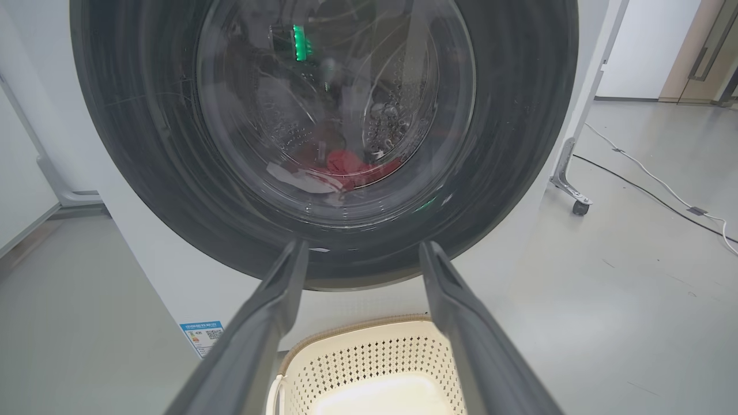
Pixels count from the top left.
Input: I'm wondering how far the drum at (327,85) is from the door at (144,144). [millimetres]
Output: Looks like 203 millimetres.
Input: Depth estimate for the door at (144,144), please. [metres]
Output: 0.255 metres.
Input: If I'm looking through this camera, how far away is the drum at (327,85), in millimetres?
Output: It's about 339 millimetres away.
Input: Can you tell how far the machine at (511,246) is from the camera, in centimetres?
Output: It's about 44.0 centimetres away.
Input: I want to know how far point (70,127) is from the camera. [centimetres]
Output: Roughly 25.7 centimetres from the viewpoint.
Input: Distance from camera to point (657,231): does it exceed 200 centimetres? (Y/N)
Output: N
